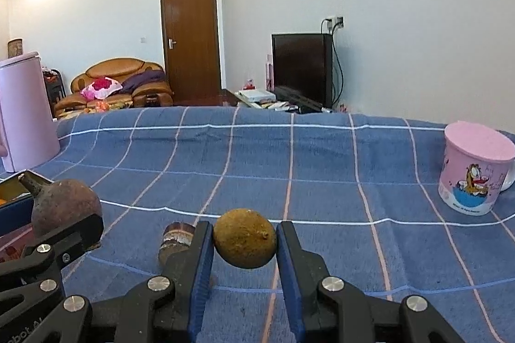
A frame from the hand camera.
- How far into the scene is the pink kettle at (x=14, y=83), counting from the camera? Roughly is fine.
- 37 cm
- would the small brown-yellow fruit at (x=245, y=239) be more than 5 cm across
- no
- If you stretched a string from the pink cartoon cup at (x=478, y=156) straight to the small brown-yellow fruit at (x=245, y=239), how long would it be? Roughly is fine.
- 27 cm
